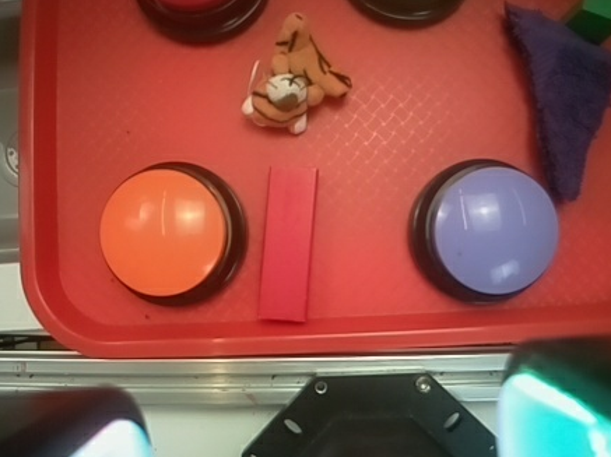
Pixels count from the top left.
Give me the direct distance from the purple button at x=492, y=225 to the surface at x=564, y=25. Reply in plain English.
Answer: The direct distance between the purple button at x=492, y=225 and the surface at x=564, y=25 works out to 14.1 centimetres.
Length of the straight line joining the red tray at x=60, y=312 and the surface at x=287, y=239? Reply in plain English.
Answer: Going straight from the red tray at x=60, y=312 to the surface at x=287, y=239 covers 14.8 centimetres.
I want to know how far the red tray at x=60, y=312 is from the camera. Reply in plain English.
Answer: The camera is separated from the red tray at x=60, y=312 by 28.6 centimetres.
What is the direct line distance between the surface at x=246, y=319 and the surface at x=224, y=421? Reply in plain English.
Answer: The surface at x=246, y=319 and the surface at x=224, y=421 are 6.5 centimetres apart.
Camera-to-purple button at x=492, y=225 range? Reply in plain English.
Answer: The estimated depth of the purple button at x=492, y=225 from the camera is 25.2 centimetres.
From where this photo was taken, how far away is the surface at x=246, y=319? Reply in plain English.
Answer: Seen from the camera, the surface at x=246, y=319 lies at a depth of 28.7 centimetres.
